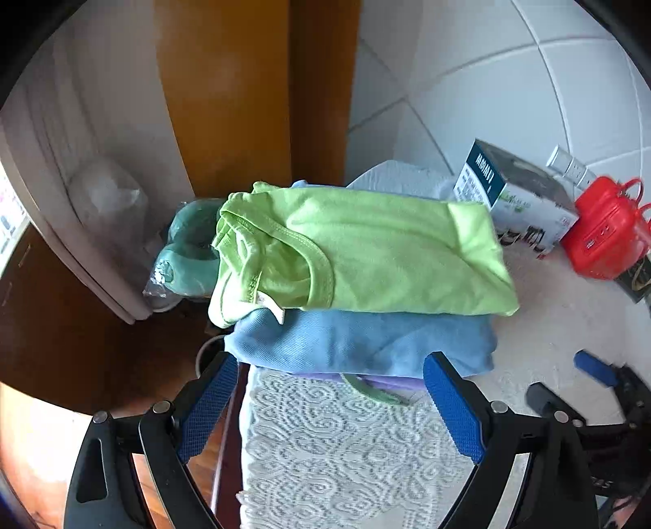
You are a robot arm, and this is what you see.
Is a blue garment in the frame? Yes
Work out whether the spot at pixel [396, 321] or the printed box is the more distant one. printed box
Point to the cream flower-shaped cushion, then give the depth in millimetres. Cream flower-shaped cushion not visible
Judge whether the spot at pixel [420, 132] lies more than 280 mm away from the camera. Yes
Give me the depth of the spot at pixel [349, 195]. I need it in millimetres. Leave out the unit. 226
